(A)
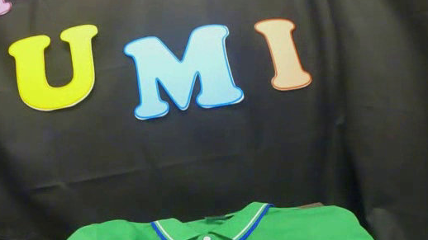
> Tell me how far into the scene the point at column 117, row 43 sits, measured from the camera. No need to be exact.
Close to 82 cm.
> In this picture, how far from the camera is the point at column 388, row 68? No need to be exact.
Roughly 77 cm from the viewpoint.
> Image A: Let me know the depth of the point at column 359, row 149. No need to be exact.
The point at column 359, row 149 sits about 89 cm away.
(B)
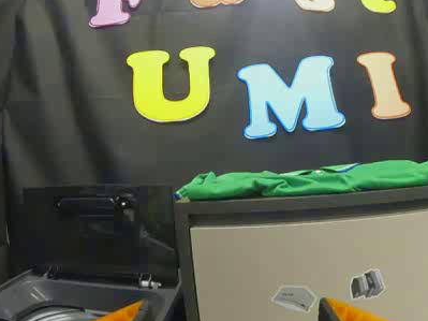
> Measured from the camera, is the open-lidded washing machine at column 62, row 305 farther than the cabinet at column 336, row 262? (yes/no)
Yes
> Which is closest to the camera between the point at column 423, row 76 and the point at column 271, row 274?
It's the point at column 271, row 274.
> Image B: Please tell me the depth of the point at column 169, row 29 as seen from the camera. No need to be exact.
I'd say 125 cm.
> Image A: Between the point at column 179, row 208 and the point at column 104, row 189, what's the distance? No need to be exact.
Around 26 cm, point to point.
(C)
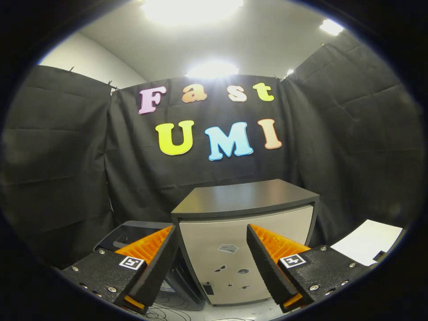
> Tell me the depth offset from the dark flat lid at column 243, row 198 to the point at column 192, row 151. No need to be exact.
Approximately 74 cm.
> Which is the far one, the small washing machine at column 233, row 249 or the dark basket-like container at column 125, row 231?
Probably the dark basket-like container.
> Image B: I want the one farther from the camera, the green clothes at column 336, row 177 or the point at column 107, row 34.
The point at column 107, row 34, by depth.
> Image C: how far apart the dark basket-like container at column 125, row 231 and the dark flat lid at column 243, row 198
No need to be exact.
About 64 cm.
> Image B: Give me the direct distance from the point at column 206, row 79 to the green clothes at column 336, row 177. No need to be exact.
Just about 93 cm.
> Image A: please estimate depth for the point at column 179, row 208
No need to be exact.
That's 84 cm.
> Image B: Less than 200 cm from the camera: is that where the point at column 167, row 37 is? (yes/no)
Yes
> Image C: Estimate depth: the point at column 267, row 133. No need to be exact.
113 cm from the camera.
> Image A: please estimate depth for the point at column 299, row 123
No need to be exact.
Depth: 90 cm.
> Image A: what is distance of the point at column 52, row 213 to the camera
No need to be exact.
73 cm.
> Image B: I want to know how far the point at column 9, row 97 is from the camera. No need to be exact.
I'd estimate 108 cm.
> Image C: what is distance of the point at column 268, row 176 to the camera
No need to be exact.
Maybe 109 cm.
